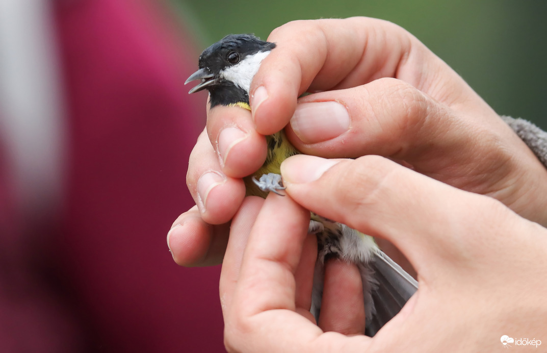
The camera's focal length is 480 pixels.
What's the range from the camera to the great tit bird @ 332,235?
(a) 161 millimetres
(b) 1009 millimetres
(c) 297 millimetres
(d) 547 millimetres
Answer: (a) 161 millimetres
